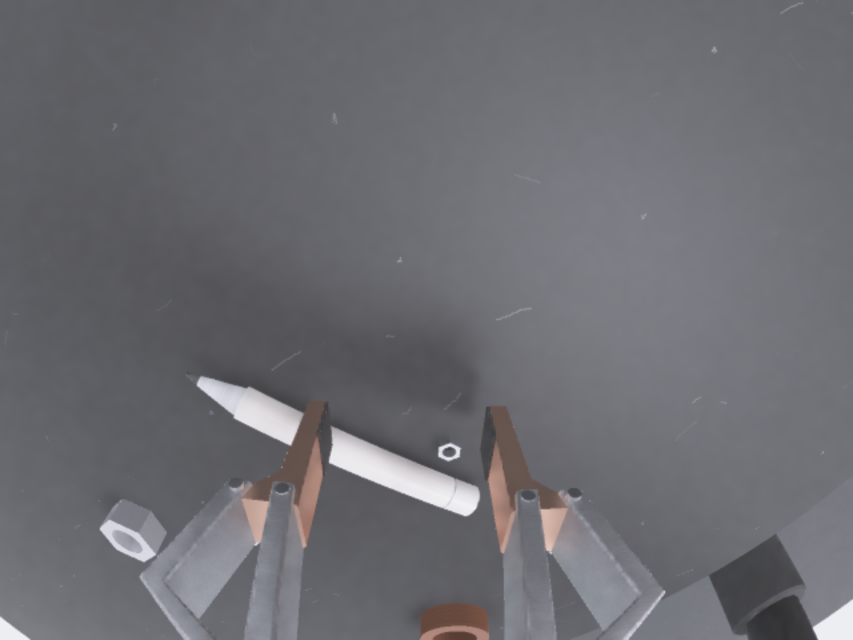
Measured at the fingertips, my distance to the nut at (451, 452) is 4.1 cm.
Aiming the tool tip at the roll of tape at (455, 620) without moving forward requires 3.2 cm right and 18.1 cm down.
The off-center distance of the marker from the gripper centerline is 2.8 cm left.
